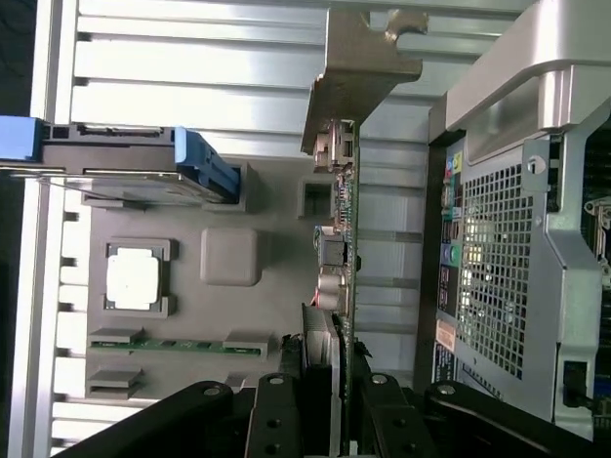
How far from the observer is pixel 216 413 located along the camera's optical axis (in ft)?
0.31

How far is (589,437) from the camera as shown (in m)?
0.16

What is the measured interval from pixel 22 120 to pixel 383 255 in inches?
10.29

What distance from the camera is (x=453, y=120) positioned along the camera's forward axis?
0.27m

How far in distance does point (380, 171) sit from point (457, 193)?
7.1 centimetres

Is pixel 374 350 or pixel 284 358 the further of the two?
pixel 374 350

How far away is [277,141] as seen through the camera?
33.5 centimetres

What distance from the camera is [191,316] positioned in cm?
32.5

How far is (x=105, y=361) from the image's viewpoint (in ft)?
1.06

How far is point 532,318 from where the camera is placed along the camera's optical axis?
0.593ft

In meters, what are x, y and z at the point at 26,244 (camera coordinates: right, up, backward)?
(-0.246, -0.014, -0.334)

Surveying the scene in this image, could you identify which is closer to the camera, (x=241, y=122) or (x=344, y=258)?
(x=344, y=258)

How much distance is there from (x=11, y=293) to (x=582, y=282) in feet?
5.11

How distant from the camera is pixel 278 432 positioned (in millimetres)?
79

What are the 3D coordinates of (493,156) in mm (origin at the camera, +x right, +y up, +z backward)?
(115, 44, -234)

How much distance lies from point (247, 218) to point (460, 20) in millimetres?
251

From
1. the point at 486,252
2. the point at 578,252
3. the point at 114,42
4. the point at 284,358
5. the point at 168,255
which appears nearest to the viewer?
the point at 284,358

